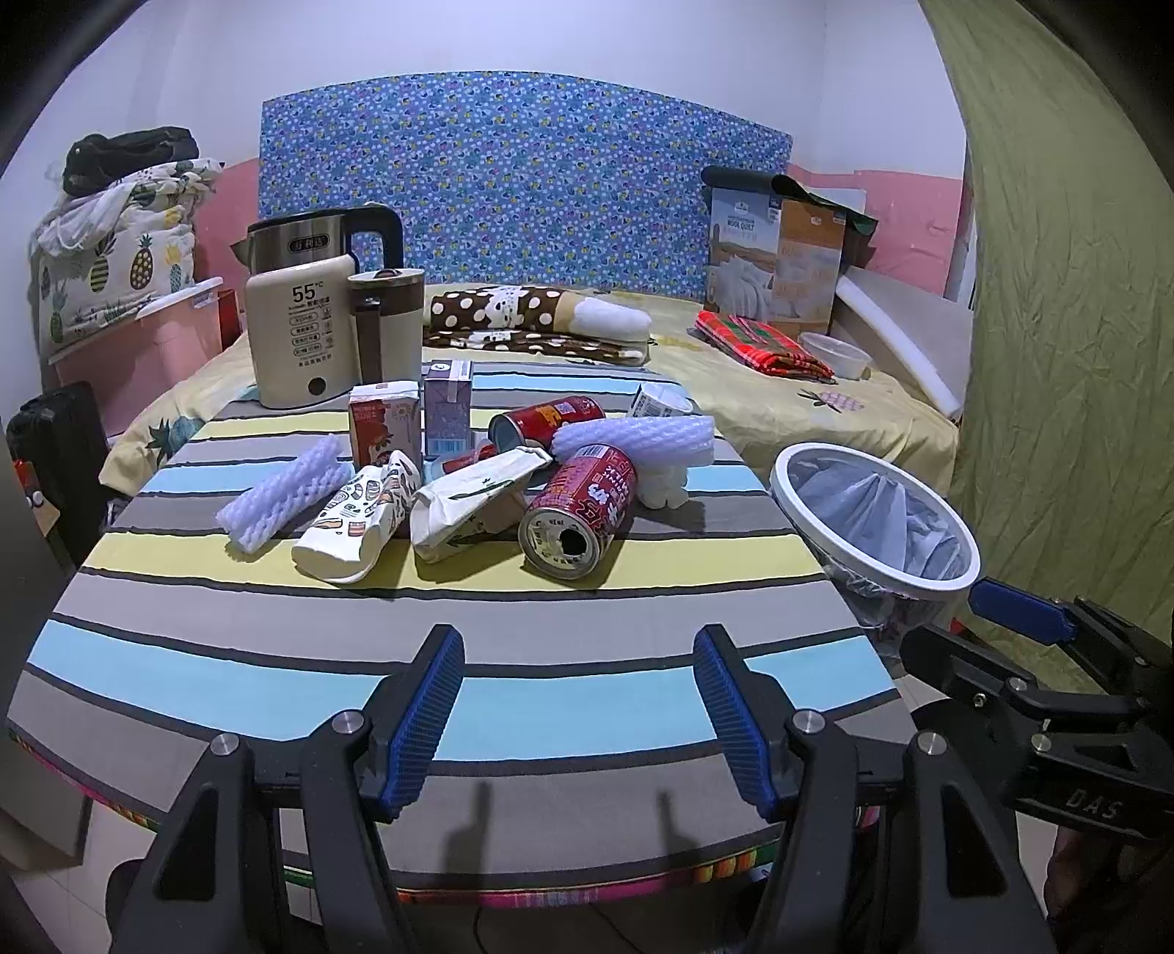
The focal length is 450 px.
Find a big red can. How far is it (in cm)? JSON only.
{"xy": [569, 525], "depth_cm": 23.9}
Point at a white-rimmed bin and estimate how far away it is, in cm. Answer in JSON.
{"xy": [894, 548], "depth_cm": 44.5}
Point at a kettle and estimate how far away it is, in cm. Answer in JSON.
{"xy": [307, 236], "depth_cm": 33.4}
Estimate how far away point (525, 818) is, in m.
0.147
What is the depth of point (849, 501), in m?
0.470
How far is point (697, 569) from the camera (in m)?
0.280
